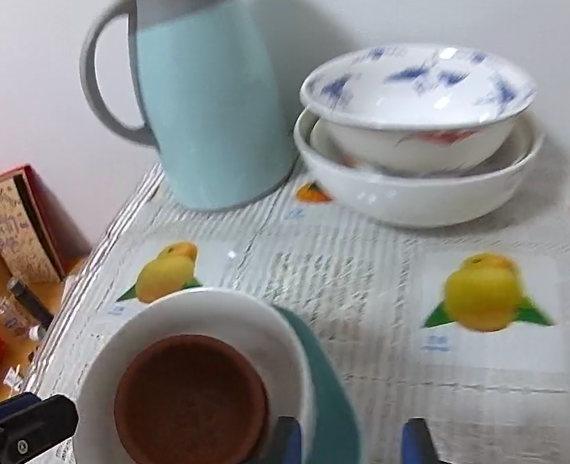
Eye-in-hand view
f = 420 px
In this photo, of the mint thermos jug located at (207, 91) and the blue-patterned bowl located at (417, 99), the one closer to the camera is the mint thermos jug.
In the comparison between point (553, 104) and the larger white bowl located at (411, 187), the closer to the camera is the larger white bowl located at (411, 187).
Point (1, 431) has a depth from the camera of 0.112 m.
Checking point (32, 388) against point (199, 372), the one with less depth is point (199, 372).
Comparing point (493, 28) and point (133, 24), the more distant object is point (493, 28).
